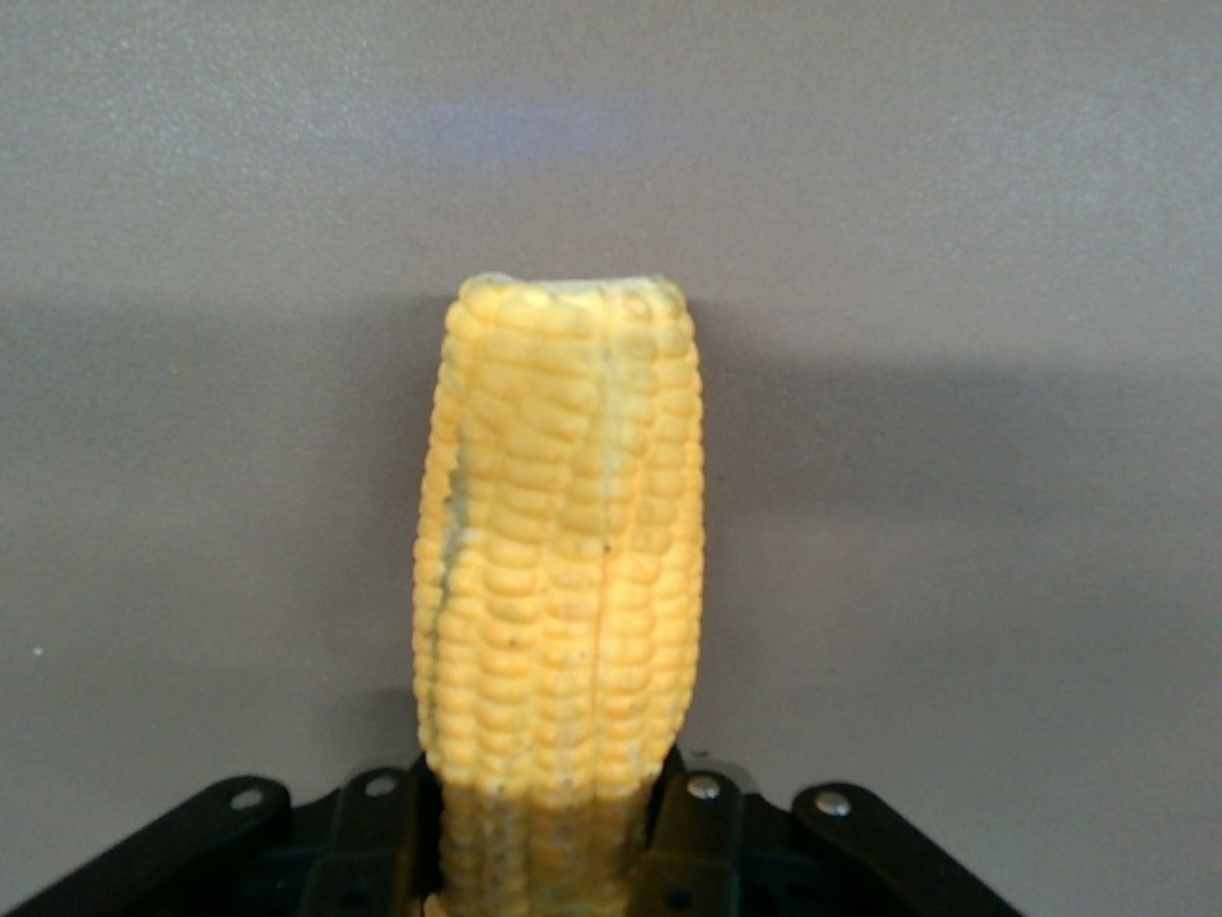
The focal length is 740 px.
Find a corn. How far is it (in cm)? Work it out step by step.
Position in the image: (562, 511)
Edge pixels: (413, 594), (699, 601)
Span in the image = sqrt((699 - 413)^2 + (601 - 594)^2) = 286 px
Physical span ≈ 4.5 cm
Distance from the camera = focal length * physical span / span in the image = 740 * 4.5 / 286 = 11.6 cm
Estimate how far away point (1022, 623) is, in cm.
15.7
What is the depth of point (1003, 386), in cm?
14.4
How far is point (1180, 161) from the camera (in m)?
0.14
